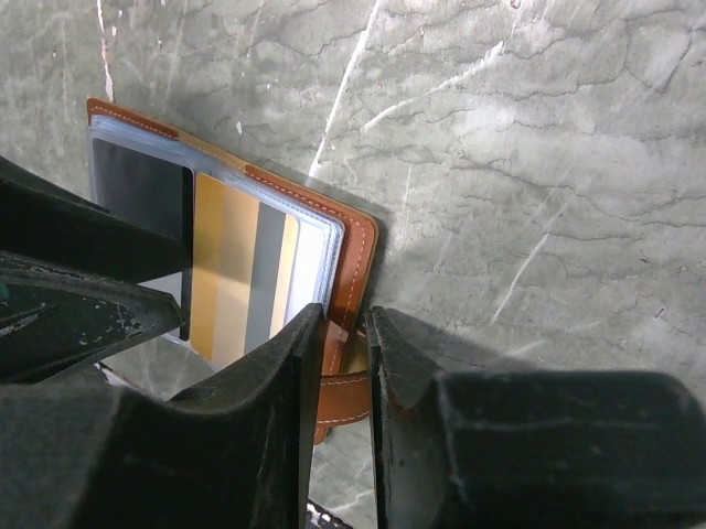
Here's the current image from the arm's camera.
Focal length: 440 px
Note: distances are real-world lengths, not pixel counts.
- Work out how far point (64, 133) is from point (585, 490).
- 0.278m
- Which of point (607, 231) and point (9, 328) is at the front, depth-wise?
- Point (607, 231)
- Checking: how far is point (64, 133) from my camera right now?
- 0.229m
